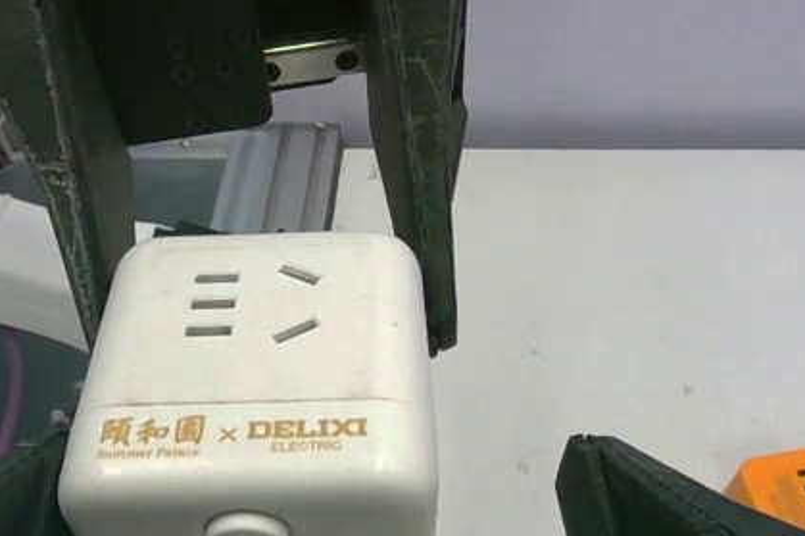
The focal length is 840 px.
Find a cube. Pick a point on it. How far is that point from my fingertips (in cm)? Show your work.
Where the fingertips would meet: pixel (328, 452), depth ≈ 14.9 cm
Cube: pixel (258, 390), depth ≈ 12.3 cm
Ahead = object depth - fingertip depth = 12.3 - 14.9 = -2.6 cm
Right of the fingertips ≈ -1.0 cm
Down from the fingertips ≈ -1.2 cm
Total distance = √(ahead² + right² + down²) = √((-2.6)² + (-1.0)² + (-1.2)²) = 3.0 cm
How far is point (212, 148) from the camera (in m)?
0.70
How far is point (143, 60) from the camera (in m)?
0.19
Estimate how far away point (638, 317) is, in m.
0.56
